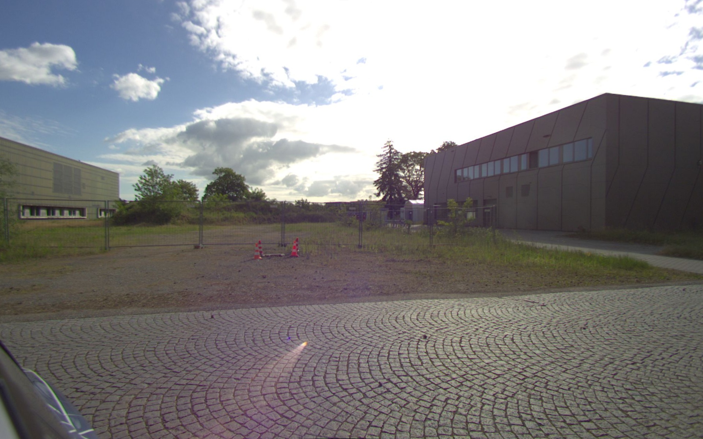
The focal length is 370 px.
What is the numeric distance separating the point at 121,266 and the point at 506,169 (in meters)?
36.2

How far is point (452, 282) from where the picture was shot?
8.45 metres

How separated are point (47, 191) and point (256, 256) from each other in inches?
2231

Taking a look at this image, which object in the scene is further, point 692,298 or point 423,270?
point 423,270

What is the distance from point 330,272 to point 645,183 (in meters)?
28.9

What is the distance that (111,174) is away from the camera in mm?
74944

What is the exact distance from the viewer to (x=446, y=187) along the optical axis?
1908 inches

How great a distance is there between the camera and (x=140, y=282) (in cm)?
816

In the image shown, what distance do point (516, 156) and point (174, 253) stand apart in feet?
107

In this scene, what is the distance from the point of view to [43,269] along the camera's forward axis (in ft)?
33.4

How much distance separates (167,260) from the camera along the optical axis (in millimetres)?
12159

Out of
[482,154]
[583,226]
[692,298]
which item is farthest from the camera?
[482,154]

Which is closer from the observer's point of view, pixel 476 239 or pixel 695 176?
pixel 476 239

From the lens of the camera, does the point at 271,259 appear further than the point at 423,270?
Yes

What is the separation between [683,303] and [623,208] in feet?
82.5

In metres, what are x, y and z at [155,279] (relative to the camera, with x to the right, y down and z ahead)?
(-4.48, 1.40, 8.59)

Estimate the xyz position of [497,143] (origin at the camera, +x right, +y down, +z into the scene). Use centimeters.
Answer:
(1582, -752, 3807)

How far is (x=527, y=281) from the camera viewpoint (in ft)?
28.5

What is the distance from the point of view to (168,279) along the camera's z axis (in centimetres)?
849

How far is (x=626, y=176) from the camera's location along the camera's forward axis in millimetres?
26628

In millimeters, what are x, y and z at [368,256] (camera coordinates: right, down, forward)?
(837, 1366, 13421)

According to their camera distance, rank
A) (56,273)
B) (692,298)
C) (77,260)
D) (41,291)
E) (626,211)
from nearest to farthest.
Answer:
(692,298)
(41,291)
(56,273)
(77,260)
(626,211)

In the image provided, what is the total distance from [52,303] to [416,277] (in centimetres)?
741
